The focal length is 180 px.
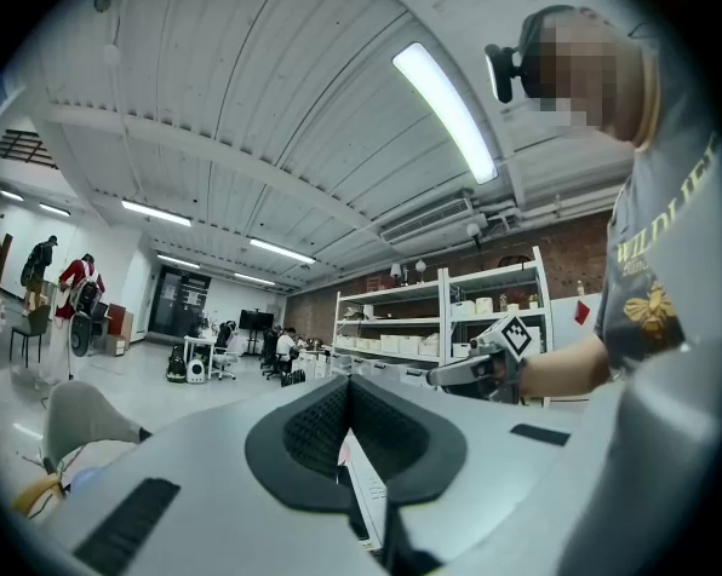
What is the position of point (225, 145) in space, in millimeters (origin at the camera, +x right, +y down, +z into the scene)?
(-1353, -1474, 1300)

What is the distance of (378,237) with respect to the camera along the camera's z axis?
268.4cm

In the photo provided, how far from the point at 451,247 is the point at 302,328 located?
4.517m

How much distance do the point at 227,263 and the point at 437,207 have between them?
524.0 centimetres

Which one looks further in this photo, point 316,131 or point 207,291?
point 207,291

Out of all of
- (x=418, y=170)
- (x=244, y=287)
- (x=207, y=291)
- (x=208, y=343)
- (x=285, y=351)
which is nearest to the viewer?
(x=418, y=170)

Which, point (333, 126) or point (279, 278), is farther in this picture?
point (279, 278)

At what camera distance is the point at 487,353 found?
22.1cm

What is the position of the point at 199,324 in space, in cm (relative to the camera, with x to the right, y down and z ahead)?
(-364.0, 83.1, 320.9)

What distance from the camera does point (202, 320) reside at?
3.463m

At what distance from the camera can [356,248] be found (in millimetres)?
3467

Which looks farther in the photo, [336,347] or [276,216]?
[336,347]

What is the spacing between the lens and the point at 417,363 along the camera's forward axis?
1.893 metres

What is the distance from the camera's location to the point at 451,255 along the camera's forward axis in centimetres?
257.5

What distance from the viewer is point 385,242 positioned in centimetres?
267.1

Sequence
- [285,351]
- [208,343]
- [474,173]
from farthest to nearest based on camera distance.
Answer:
[285,351] → [208,343] → [474,173]

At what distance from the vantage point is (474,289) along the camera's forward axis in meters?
2.103

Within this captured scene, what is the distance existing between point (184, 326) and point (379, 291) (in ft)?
17.395

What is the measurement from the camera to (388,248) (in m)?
3.327

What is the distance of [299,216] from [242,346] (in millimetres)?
4740

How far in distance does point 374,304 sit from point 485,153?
261.1 cm

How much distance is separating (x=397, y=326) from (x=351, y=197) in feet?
6.527

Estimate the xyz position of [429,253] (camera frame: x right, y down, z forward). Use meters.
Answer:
(1.075, -0.543, 2.763)
